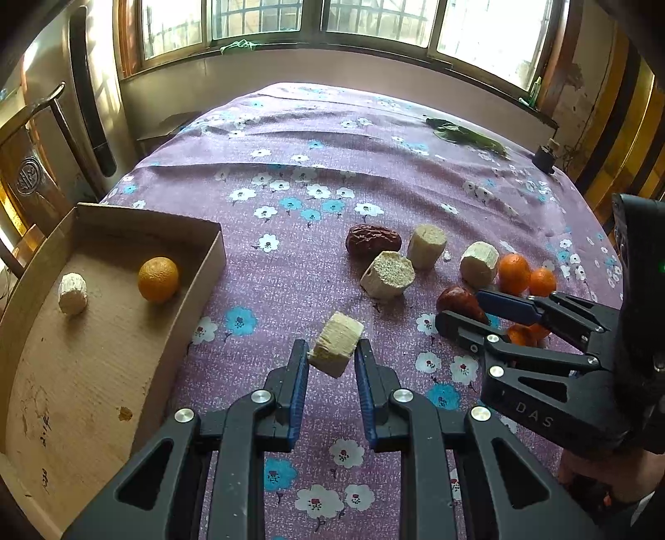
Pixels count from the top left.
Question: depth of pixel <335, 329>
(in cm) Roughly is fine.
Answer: 11 cm

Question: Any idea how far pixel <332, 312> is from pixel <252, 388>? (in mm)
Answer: 74 mm

